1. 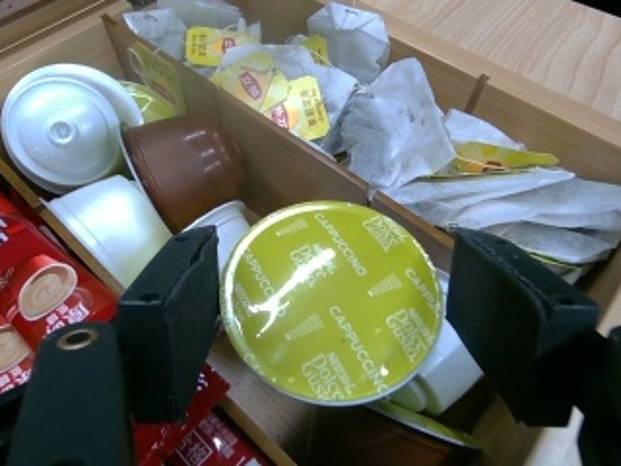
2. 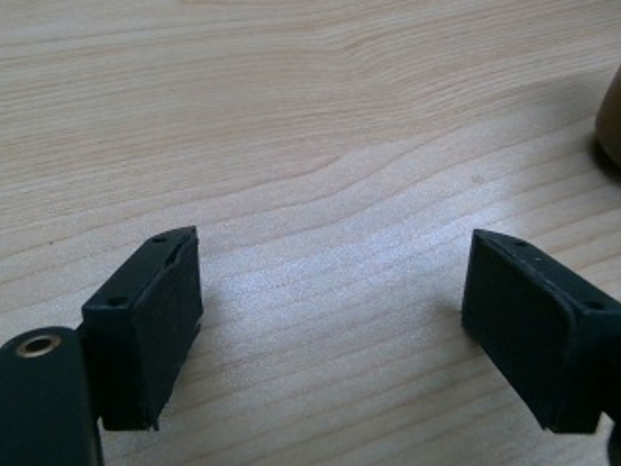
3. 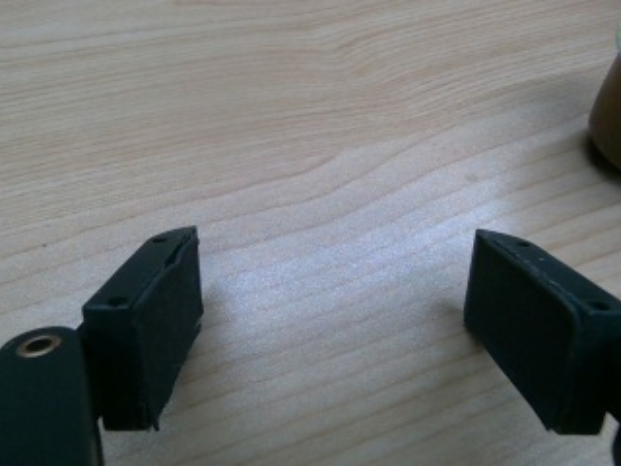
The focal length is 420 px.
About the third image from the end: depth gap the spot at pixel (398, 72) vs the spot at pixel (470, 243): 7 cm.
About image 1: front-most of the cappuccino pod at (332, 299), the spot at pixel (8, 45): The cappuccino pod at (332, 299).
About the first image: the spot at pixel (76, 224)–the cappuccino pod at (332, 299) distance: 9 cm.
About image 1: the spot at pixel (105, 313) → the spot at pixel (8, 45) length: 13 cm.
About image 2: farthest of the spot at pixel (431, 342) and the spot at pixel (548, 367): The spot at pixel (431, 342).
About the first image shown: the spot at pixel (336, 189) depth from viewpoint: 14 cm.
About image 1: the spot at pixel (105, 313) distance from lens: 10 cm.
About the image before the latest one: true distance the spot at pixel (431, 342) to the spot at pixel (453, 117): 8 cm.
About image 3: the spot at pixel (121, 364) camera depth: 7 cm.
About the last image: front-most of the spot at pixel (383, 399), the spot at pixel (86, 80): The spot at pixel (383, 399).
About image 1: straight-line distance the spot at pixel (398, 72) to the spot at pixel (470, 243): 10 cm.
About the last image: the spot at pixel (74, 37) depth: 16 cm.
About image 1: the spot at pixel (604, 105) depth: 26 cm.
